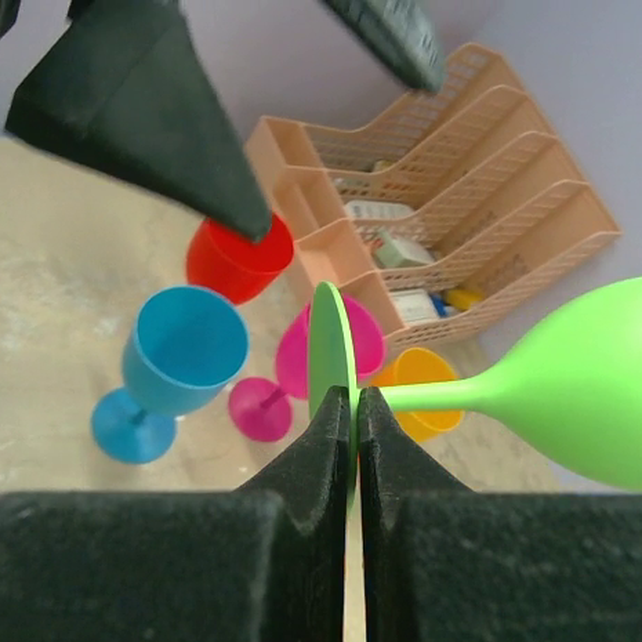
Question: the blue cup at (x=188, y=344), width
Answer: 67 mm

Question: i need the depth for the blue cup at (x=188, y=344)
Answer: 437 mm

